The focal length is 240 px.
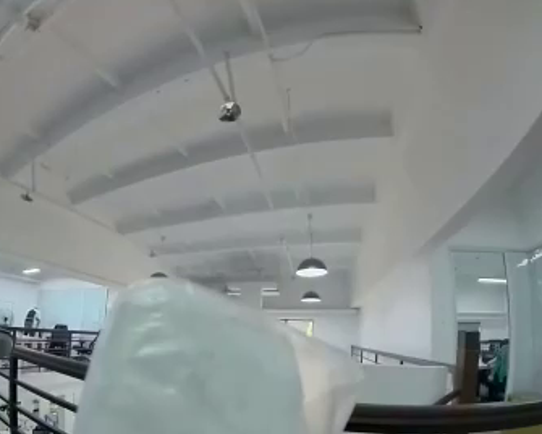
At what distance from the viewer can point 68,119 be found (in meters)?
2.056

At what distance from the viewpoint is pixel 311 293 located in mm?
5283

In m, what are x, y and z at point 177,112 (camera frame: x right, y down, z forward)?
(-0.867, -1.086, 2.388)

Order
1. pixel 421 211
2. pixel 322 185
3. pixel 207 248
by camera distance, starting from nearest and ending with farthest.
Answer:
pixel 421 211 < pixel 322 185 < pixel 207 248

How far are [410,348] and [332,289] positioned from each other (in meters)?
3.007

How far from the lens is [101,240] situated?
12.897 ft

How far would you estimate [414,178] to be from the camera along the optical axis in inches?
90.46

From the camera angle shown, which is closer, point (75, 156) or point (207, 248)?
point (75, 156)

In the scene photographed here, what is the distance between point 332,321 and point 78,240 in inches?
220.16

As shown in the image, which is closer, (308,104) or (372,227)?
(308,104)

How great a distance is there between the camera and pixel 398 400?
52.94 inches

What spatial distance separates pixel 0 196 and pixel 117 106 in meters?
2.657

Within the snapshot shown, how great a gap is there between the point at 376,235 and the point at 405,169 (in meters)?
1.510

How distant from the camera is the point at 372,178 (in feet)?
11.763

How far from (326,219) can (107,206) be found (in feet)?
12.255

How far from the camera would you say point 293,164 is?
10.805 ft

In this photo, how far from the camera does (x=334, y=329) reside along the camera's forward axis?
530.9 cm

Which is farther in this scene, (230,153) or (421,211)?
(230,153)

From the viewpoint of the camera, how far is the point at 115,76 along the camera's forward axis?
1.845 m

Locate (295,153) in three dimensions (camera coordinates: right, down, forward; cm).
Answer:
(29.3, -75.4, 308.7)

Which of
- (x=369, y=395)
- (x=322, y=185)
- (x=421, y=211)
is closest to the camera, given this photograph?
(x=369, y=395)

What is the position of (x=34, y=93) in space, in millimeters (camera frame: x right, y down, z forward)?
(-1991, -1359, 1639)

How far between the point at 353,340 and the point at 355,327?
296 millimetres
